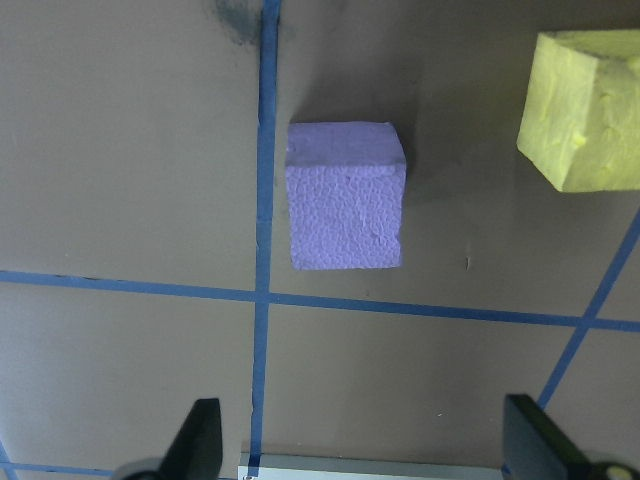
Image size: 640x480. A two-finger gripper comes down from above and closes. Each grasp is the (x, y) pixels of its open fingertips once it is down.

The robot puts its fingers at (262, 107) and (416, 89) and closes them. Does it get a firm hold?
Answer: No

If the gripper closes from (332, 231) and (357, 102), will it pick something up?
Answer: No

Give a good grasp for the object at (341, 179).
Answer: [[272, 195], [414, 189]]

